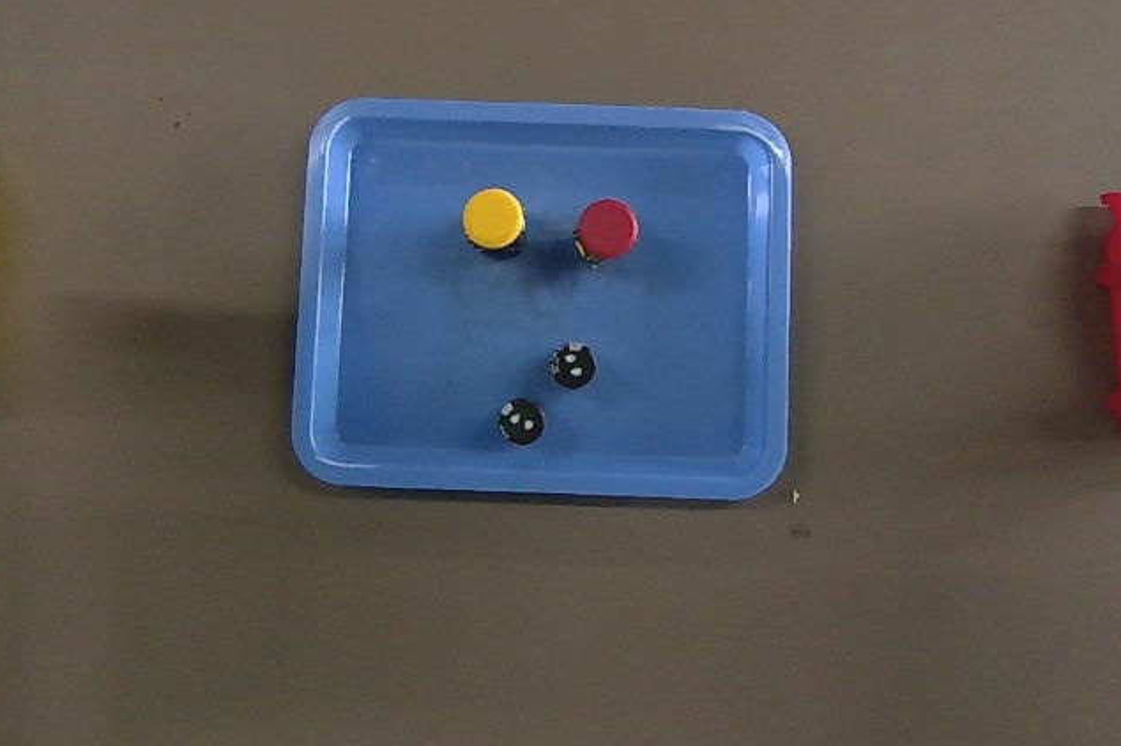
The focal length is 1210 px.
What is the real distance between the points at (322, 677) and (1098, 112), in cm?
67.2
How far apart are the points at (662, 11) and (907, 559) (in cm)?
42.3
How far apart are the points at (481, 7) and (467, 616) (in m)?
0.43
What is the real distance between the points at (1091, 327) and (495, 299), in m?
0.42
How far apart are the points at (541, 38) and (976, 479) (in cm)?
43.7
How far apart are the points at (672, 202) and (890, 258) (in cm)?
15.7
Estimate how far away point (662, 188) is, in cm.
85.6
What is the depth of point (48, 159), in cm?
85.4
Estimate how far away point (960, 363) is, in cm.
84.8
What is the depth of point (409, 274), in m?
0.85
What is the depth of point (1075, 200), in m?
0.85
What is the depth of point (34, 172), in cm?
85.1
